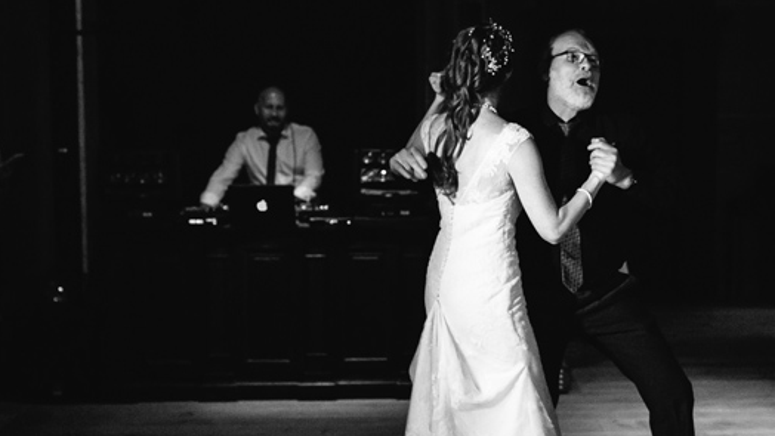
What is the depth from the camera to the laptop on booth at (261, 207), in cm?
697.3
